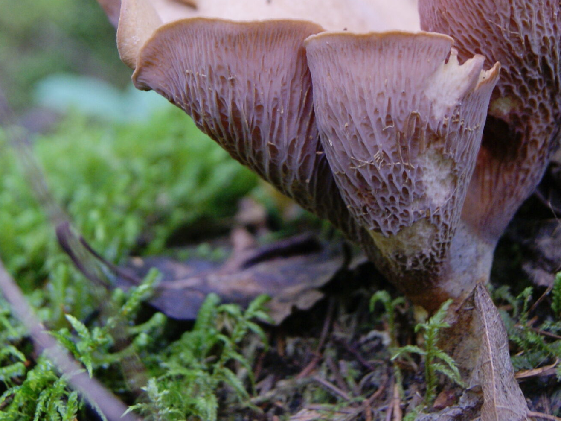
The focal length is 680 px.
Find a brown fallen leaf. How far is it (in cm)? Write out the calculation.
Position in the image: (241, 275)
Endpoints: (119, 286), (344, 264)
Apparent size = √((344 - 119)² + (286 - 264)²) = 226 px
Actual size ≈ 5.0 cm
Distance from the camera = focal length × actual size / apparent size = 680 × 5.0 / 226 = 15.0 cm
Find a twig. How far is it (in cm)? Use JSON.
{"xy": [34, 171], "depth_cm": 13.8}
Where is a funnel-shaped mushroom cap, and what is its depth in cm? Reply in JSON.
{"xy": [551, 34], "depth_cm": 10.8}
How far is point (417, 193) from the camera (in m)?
0.105
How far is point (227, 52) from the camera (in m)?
0.099
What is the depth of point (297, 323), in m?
0.143
